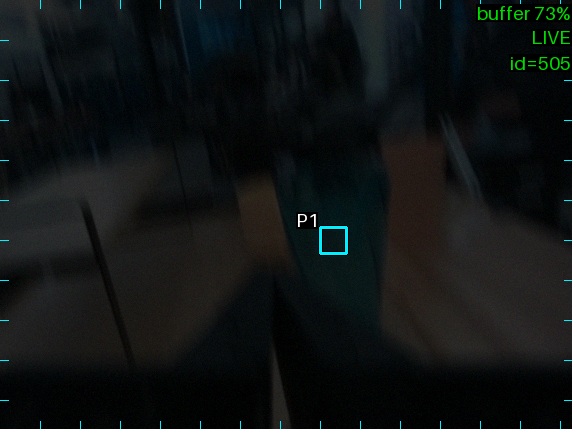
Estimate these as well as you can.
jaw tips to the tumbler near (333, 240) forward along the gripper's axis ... 0.160 meters
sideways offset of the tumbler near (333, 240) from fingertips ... right by 0.060 meters
